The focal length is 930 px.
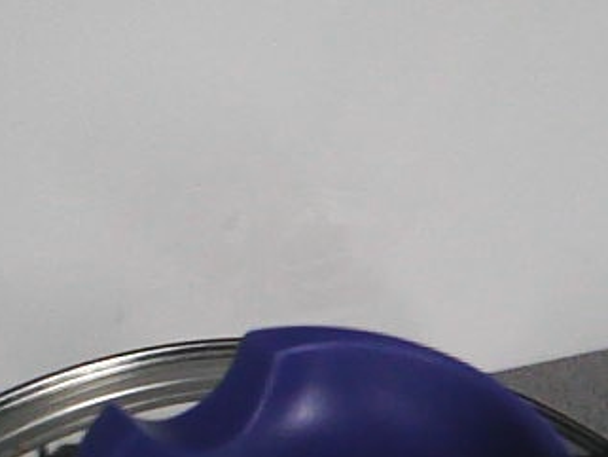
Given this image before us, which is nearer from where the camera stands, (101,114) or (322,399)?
(322,399)

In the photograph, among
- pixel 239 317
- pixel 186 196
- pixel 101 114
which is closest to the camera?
pixel 101 114

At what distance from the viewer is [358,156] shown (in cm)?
39.4

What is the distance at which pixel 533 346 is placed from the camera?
1.577 feet

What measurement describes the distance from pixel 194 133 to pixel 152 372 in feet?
0.58

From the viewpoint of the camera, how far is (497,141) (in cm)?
41.7

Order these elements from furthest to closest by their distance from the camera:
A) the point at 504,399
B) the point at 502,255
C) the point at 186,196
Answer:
the point at 502,255, the point at 186,196, the point at 504,399

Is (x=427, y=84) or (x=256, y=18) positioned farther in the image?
(x=427, y=84)

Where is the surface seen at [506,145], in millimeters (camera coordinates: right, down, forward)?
(92, -38, 419)

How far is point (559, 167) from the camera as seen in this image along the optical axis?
43.6 centimetres

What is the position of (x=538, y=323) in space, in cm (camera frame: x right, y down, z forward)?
(12.1, 4.9, 47.4)

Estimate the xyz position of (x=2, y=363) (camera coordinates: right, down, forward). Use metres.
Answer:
(-0.119, 0.053, 0.374)

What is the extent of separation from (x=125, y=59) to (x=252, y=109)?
0.05 meters

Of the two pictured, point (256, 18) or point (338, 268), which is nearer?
point (256, 18)

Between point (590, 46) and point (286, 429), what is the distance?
1.105 feet

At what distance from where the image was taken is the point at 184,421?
122mm

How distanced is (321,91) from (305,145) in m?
0.02

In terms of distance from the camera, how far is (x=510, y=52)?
400 mm

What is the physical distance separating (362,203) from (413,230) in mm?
31

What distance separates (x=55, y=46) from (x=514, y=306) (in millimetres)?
254

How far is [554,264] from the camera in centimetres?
46.0

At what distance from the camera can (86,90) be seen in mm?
339

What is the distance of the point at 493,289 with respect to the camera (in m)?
0.45
